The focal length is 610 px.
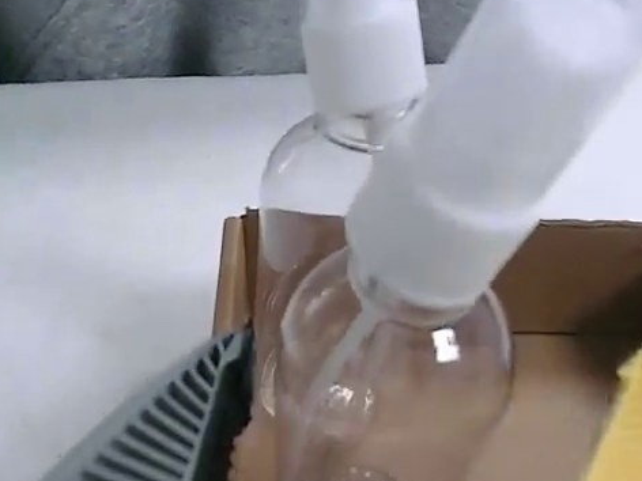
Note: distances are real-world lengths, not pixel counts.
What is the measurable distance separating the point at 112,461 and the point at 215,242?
0.629 ft

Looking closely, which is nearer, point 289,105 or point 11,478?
point 11,478

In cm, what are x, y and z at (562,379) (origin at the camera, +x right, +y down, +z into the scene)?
(8.9, 5.1, 23.2)

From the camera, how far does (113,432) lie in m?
0.090

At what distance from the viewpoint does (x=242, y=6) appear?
374 mm

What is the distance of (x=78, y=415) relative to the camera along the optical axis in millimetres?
210

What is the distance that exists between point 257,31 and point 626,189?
0.234 m

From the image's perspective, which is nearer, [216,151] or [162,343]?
[162,343]

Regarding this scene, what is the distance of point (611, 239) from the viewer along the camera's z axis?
0.216 metres

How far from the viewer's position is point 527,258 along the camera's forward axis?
8.77 inches

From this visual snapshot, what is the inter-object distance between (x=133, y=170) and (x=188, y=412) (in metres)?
0.228

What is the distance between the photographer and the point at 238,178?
0.306 m

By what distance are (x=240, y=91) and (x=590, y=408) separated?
249mm

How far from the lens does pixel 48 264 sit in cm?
25.6

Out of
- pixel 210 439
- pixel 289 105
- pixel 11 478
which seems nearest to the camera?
pixel 210 439

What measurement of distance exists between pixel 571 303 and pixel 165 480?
190 mm

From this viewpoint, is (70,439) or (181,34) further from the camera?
(181,34)

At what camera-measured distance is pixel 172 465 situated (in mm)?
87

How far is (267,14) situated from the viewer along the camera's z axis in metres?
0.379

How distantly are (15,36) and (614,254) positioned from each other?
13.71 inches

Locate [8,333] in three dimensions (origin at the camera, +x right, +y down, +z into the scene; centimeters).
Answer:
(-11.8, 3.5, 23.1)

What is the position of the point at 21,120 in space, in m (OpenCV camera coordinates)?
(-0.160, -0.064, 0.323)

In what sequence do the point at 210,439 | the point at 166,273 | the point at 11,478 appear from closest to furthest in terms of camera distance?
the point at 210,439, the point at 11,478, the point at 166,273
